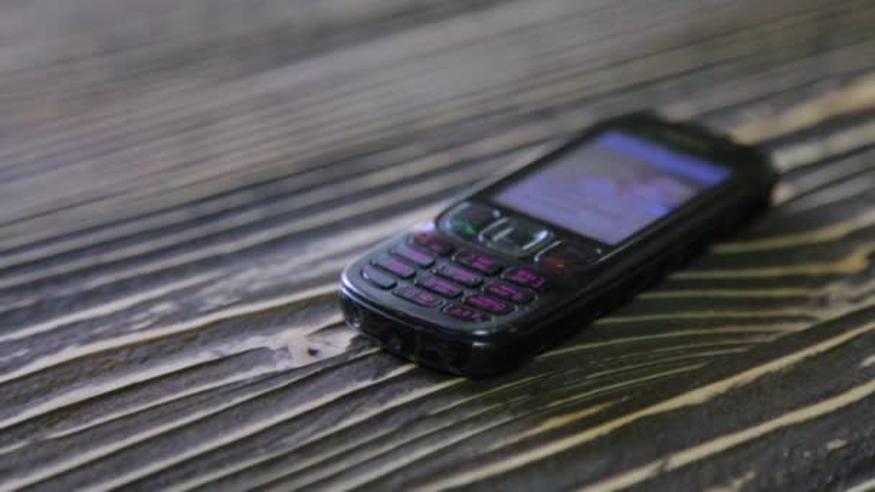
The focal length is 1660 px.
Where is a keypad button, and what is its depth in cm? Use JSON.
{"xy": [567, 256], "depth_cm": 37.0}
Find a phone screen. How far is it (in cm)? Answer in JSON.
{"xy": [610, 186], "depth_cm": 40.3}
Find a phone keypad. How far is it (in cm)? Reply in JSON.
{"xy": [452, 278], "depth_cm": 36.6}
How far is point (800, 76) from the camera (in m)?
0.500
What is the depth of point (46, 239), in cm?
42.0
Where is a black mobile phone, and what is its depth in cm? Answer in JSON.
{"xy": [556, 243], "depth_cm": 37.7}
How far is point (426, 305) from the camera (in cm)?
35.6
